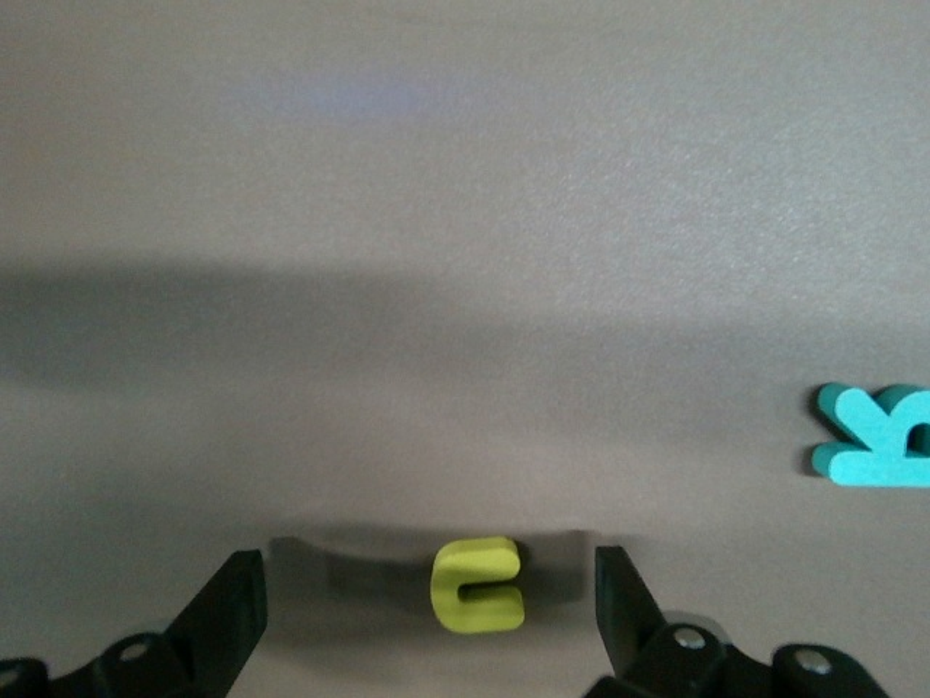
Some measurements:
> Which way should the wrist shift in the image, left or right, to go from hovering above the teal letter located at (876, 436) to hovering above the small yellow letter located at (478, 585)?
Left.
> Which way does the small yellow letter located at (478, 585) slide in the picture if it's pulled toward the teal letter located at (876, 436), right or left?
Right.
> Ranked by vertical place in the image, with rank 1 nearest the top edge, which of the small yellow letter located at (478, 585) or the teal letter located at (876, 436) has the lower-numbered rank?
The teal letter.
